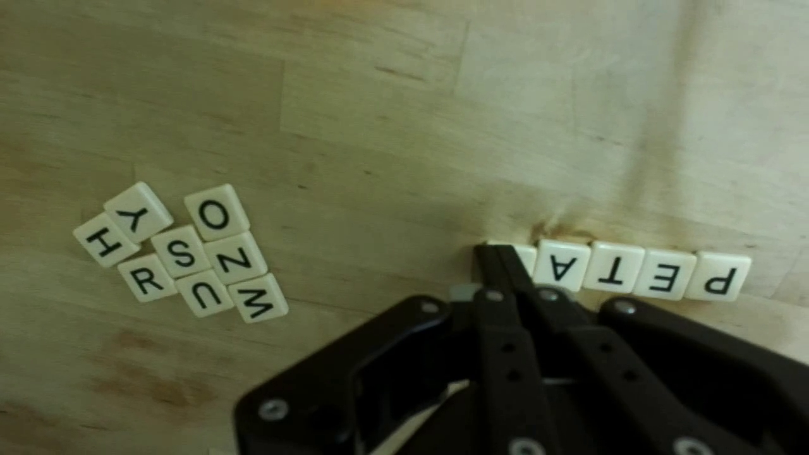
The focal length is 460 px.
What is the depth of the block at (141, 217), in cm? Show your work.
Actual size ~ 1.8 cm
Edge pixels: (123, 192), (154, 234)
Size in the image = sqrt((154 - 123)**2 + (234 - 192)**2) = 52 px
Depth = focal length * actual size / size in the image = 460 * 1.8 / 52 = 15.9 cm
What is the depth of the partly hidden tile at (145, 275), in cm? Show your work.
Actual size ~ 1.8 cm
Edge pixels: (135, 258), (160, 298)
Size in the image = sqrt((160 - 135)**2 + (298 - 258)**2) = 47 px
Depth = focal length * actual size / size in the image = 460 * 1.8 / 47 = 17.6 cm
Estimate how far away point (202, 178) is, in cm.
16.8
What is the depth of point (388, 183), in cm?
16.5
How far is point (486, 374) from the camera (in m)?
0.088
